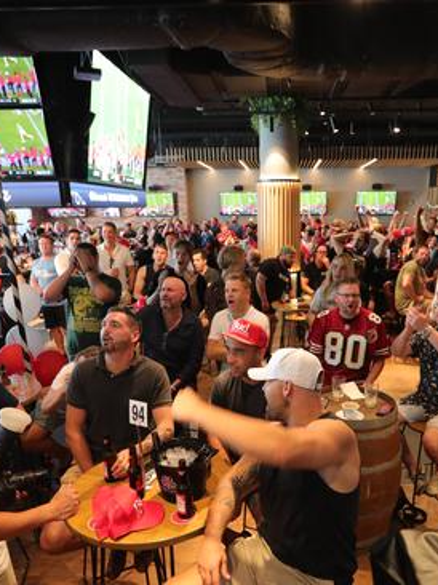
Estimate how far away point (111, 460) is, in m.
2.303
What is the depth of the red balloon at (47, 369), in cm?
355.7
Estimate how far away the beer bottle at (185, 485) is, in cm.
198.1
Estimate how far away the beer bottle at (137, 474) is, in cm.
217.2
